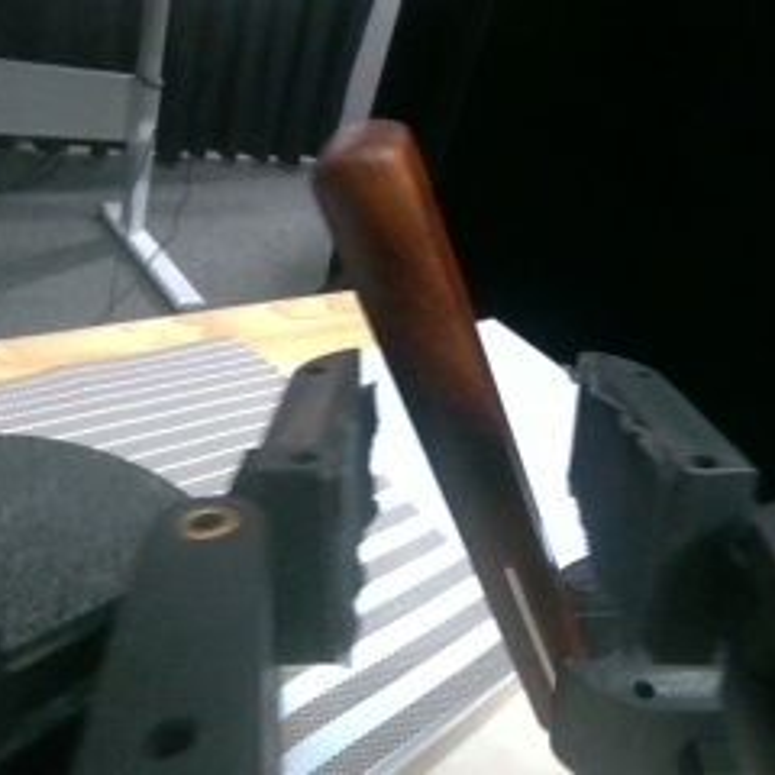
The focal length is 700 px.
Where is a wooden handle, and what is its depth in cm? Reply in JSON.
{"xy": [376, 198], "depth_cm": 7.3}
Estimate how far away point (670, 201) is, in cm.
103.0
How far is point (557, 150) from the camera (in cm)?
119.6
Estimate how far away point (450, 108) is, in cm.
138.3
